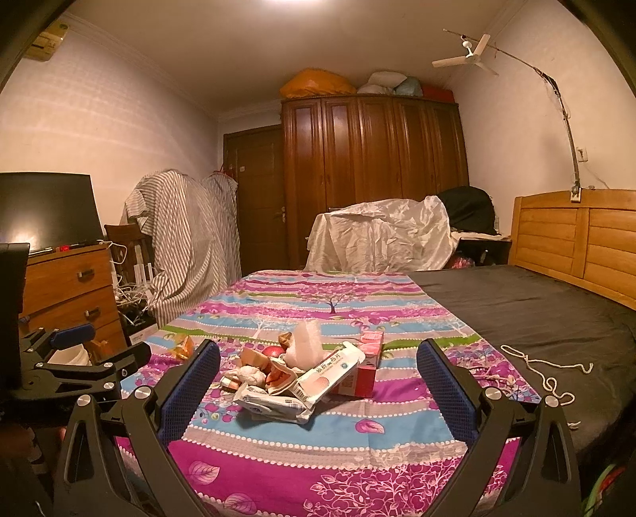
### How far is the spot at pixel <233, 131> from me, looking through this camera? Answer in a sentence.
I'd say 2.69 m.

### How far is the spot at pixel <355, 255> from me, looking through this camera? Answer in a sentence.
I'd say 1.78 m.

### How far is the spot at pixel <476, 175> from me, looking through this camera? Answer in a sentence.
I'd say 1.93 m.

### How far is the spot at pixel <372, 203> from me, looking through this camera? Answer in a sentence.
I'd say 2.10 m.

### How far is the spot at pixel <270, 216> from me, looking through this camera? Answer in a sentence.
I'd say 2.83 m.

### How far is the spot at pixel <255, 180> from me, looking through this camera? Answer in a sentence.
I'd say 2.79 m.

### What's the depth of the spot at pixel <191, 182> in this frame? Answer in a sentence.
That's 1.73 m.

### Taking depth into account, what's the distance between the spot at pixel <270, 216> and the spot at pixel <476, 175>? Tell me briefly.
Looks like 2.34 m.

